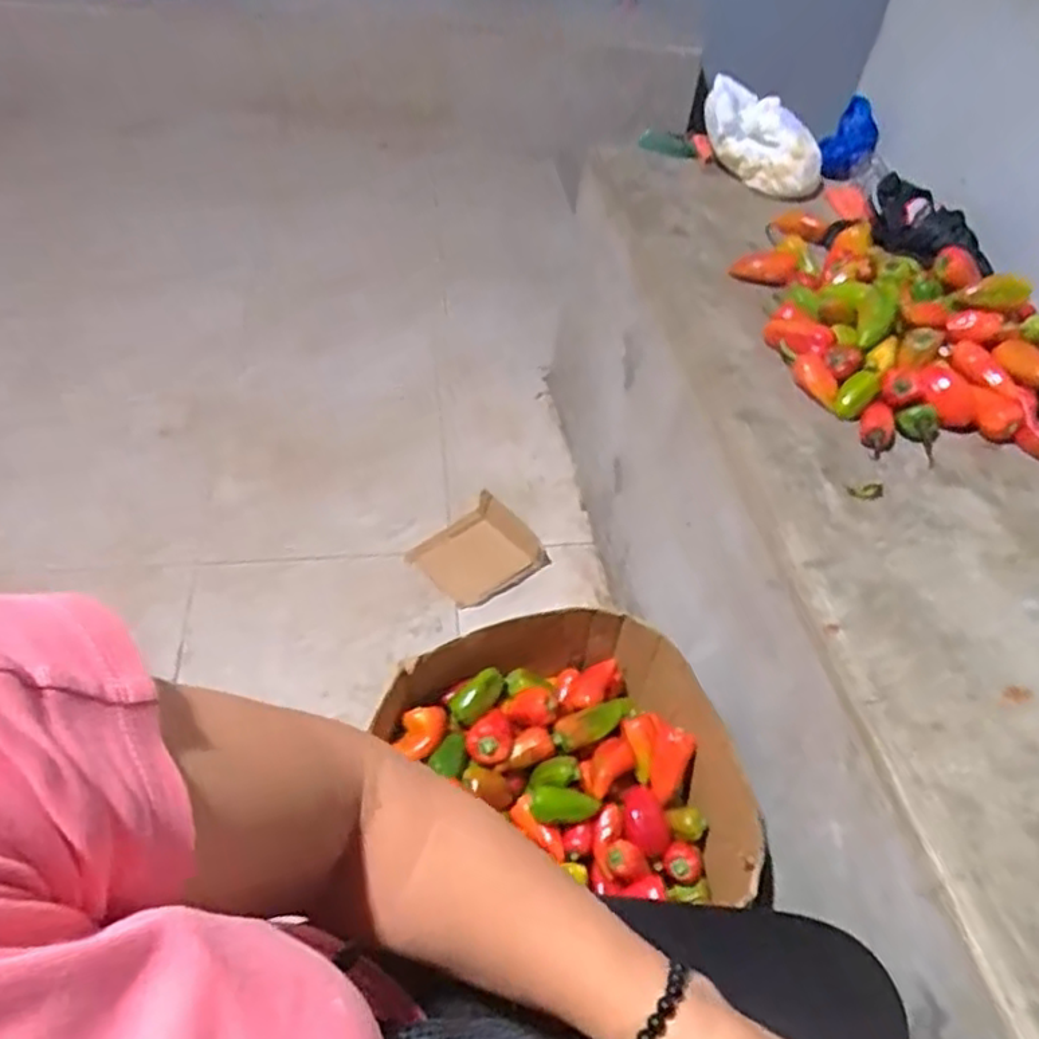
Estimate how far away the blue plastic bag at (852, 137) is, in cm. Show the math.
Endpoints: (872, 109), (822, 176)
Actual size ≈ 13.0 cm
Size in pixels = √((872 − 822)² + (176 − 109)²) = 84 px
Focal length ≈ 790 px
Depth = focal length × actual size / size in pixels = 790 × 13.0 / 84 = 122.3 cm
